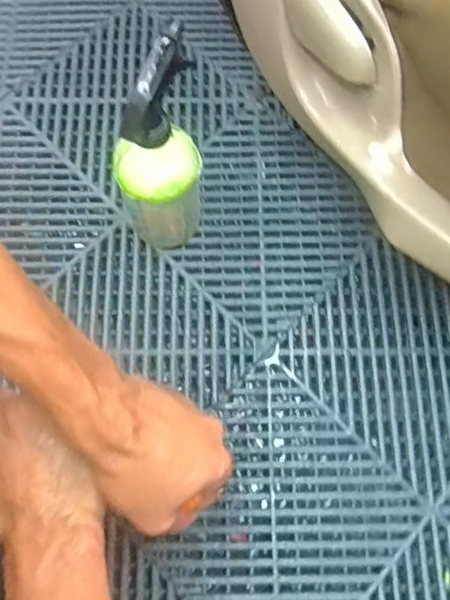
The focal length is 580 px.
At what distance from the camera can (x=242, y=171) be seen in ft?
1.998

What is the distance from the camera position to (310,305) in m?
0.573

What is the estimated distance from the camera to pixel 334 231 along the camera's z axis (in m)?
0.594

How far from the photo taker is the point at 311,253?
23.12 inches

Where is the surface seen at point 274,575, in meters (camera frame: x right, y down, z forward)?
(0.042, 0.233, 0.515)

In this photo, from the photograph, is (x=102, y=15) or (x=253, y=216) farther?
(x=102, y=15)

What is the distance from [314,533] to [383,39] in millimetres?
415

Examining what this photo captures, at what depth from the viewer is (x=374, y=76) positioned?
1.489ft

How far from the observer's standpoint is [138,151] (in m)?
0.456

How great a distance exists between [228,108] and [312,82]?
0.520 feet

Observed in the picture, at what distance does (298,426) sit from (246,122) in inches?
12.72

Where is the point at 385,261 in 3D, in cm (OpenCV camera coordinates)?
(16.1, -3.9, 58.5)

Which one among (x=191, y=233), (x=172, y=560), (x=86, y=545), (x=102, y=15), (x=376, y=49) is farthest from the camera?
(x=102, y=15)

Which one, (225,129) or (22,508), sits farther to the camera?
(225,129)

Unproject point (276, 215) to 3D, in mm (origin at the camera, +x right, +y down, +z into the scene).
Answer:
(53, -88, 596)

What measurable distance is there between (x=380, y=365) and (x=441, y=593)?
19.5 cm

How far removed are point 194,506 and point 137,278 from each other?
252 mm

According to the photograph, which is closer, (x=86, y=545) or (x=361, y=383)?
(x=86, y=545)

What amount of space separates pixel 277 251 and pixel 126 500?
30.4 cm

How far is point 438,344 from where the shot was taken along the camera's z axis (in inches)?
22.33

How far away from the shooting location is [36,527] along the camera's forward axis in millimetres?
358

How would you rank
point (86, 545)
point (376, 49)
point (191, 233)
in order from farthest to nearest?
1. point (191, 233)
2. point (376, 49)
3. point (86, 545)

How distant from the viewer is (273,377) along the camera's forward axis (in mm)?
553
